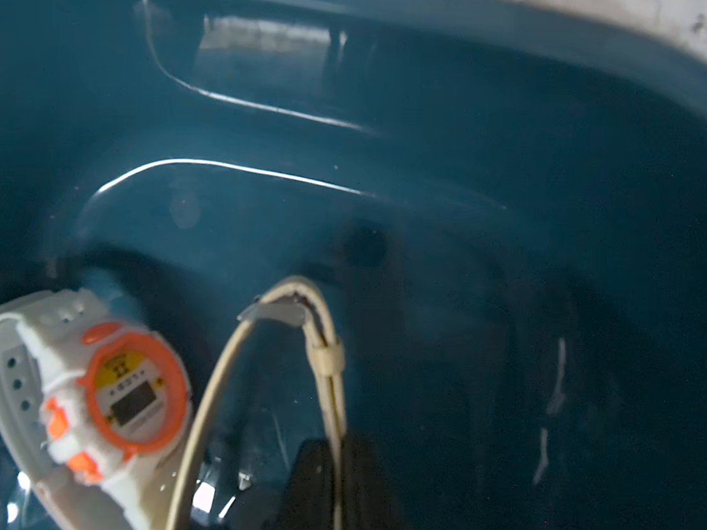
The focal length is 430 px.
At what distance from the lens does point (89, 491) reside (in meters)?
0.106

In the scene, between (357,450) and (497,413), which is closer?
(357,450)

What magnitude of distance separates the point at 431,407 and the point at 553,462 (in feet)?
0.103

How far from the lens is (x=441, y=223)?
11.0 cm

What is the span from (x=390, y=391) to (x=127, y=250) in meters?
0.077

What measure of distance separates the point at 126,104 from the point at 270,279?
0.052 m

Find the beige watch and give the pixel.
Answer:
(326, 359)

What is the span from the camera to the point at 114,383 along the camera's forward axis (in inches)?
3.62

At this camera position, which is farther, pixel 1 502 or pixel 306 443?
pixel 1 502

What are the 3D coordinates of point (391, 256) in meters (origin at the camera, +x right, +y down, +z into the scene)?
(0.010, -0.003, 0.111)

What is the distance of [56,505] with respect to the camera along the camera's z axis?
0.103m

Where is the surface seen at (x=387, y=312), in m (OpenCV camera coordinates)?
(0.008, 0.011, 0.112)

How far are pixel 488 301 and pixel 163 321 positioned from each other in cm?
8.4

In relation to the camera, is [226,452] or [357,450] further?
[226,452]

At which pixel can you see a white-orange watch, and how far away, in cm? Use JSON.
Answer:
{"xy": [119, 391], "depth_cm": 9.2}

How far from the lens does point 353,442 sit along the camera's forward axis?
0.285 feet

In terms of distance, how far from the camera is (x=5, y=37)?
6.2 centimetres

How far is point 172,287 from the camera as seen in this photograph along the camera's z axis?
4.38 inches

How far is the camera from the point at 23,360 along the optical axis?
4.09 inches
